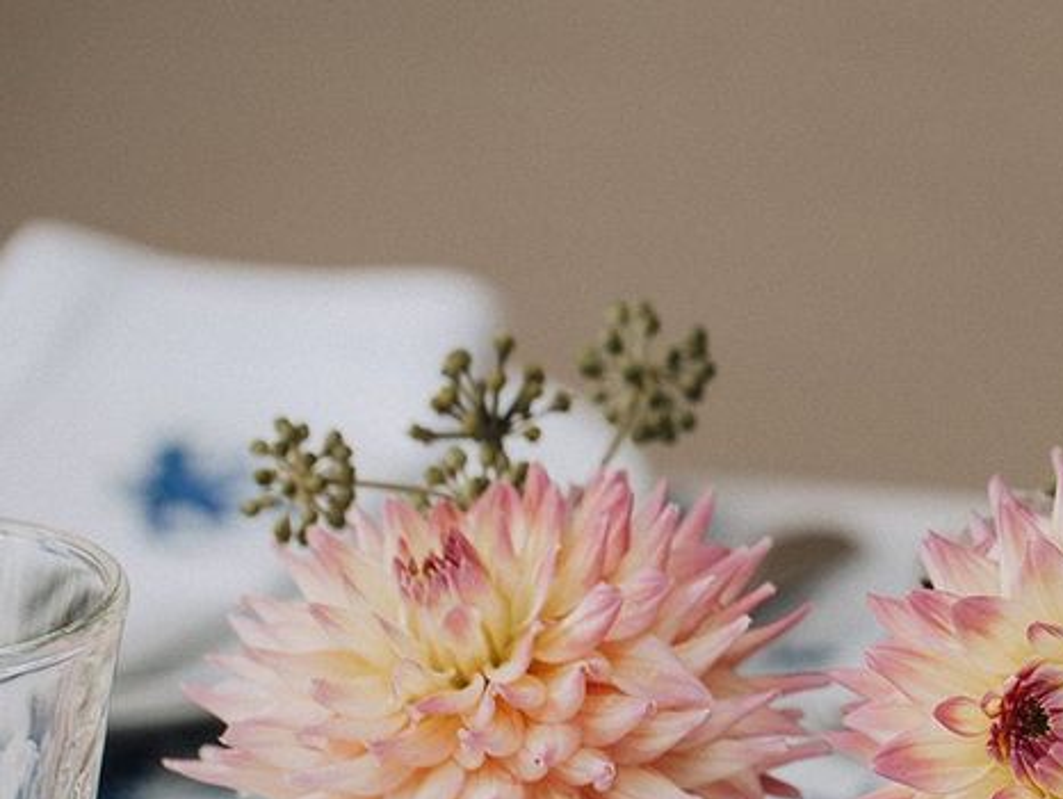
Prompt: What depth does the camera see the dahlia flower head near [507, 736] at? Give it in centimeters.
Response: 71.2 cm

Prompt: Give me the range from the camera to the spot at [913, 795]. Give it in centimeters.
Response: 69.7 cm

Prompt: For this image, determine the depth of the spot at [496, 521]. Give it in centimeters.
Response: 73.1 cm

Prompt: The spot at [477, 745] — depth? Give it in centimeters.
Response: 70.8 cm

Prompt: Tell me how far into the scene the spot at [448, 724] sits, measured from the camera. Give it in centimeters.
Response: 71.5 cm

